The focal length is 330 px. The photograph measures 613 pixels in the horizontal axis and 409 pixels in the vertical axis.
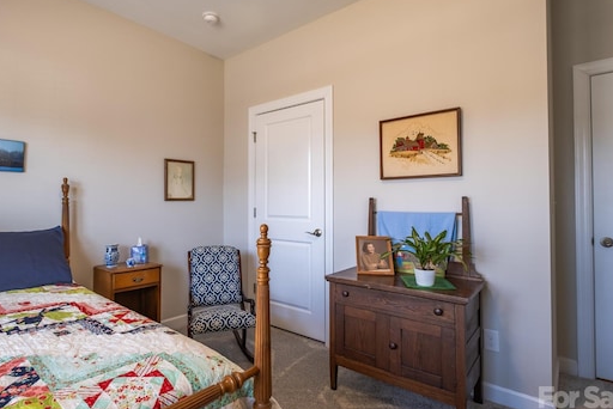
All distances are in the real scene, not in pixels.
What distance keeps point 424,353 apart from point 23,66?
3312mm

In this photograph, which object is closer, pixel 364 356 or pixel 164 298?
pixel 364 356

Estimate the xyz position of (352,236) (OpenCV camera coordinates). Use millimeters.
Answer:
(366, 261, 2749)

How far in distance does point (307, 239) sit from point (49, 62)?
8.37 feet

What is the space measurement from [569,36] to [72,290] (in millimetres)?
3792

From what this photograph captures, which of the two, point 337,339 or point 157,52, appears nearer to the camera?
point 337,339

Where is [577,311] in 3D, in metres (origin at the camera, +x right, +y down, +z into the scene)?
(1.89, 0.75, 2.49)

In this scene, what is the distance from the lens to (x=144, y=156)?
2.98 meters

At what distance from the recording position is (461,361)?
178 centimetres

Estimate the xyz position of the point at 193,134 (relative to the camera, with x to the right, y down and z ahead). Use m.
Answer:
(-1.23, -0.75, 3.40)

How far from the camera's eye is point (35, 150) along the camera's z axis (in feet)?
7.48

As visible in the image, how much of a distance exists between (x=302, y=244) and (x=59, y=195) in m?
2.07

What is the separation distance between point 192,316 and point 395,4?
2.85m

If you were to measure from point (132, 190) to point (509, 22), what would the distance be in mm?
3119

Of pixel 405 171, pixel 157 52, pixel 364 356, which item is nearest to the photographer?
pixel 364 356

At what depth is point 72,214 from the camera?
8.19ft

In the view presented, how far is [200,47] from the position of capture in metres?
3.39

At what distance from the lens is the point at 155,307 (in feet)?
9.06

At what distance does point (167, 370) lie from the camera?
1.01 m

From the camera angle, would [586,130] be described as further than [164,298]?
No

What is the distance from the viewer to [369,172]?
2.66 meters

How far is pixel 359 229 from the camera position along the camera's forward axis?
8.87ft

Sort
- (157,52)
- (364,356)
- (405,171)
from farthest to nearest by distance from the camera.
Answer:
1. (157,52)
2. (405,171)
3. (364,356)
